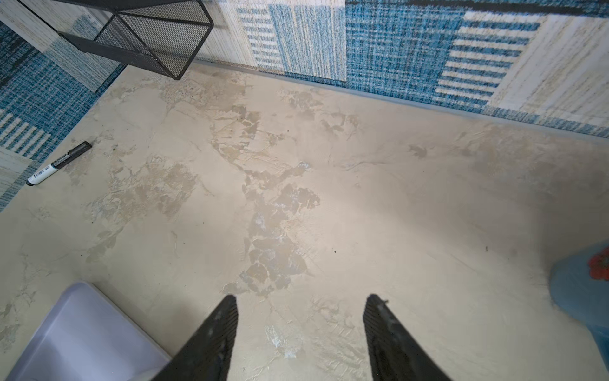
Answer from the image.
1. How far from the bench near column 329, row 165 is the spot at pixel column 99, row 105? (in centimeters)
Approximately 59.9 cm
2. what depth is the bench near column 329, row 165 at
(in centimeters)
Approximately 31.8 cm
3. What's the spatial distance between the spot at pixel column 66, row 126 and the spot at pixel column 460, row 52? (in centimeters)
Approximately 86.1 cm
